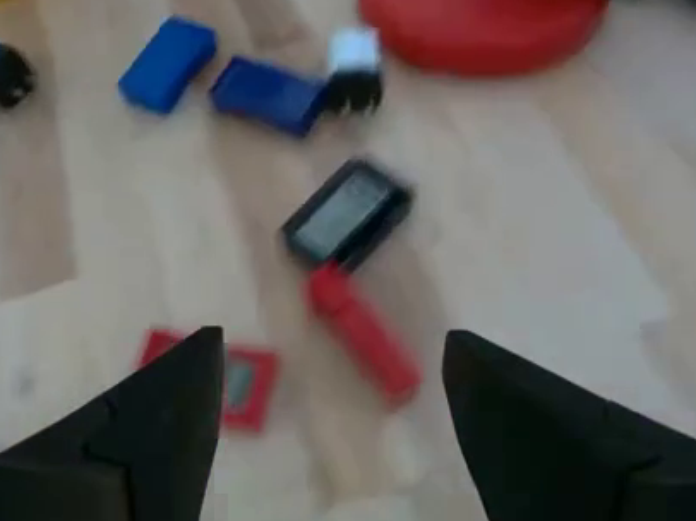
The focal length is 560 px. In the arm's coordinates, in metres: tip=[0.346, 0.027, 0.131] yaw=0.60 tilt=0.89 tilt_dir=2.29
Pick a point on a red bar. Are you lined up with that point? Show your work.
Red bar: at (338, 304)
Going straight down, the gripper lands at: (358, 471)
Error right in the image ≈ -0.003 m
Error up in the image ≈ 0.061 m
Image right, in the arm's axes = (cos(yaw), sin(yaw)) = (cos(0.60), sin(0.60)) = (0.825, 0.565)
Image up, in the arm's axes = (-sin(yaw), cos(yaw)) = (-0.565, 0.825)
Move = error right * image right + error up * image up = -0.003 * (0.825, 0.565) + 0.061 * (-0.565, 0.825) = (-0.037, 0.049) m
Target = tip + move = (0.346, 0.027) + (-0.037, 0.049) = (0.309, 0.076) m
Length of the move = sqrt((-0.037)^2 + 0.049^2) = 0.061 m
Lined up (within 0.02 m)? 0.061 >= 0.02, so no
